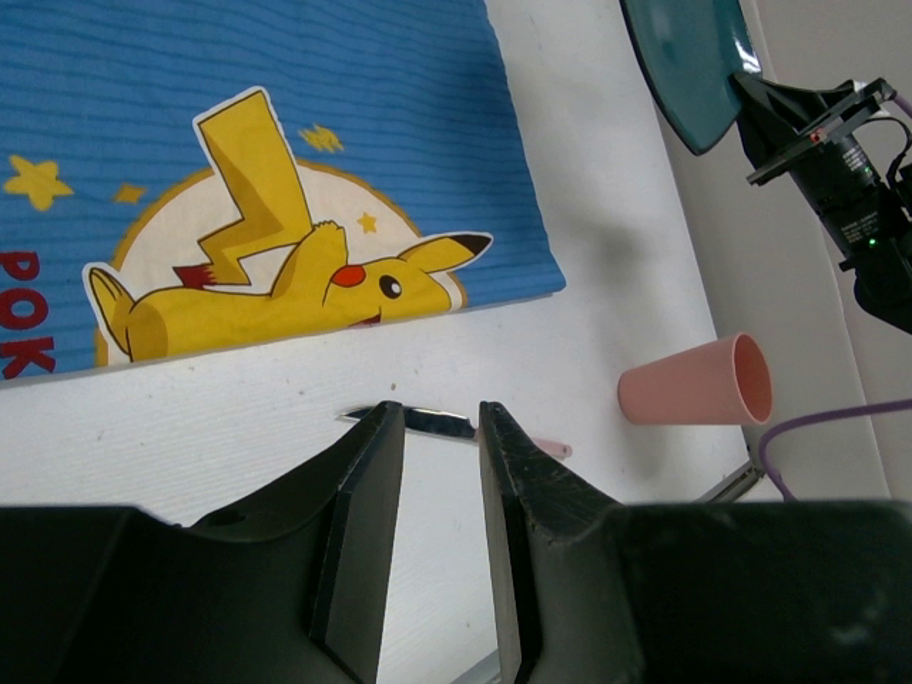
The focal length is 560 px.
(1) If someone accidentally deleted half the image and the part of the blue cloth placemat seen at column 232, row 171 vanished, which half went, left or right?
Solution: left
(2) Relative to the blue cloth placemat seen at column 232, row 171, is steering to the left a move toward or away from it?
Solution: toward
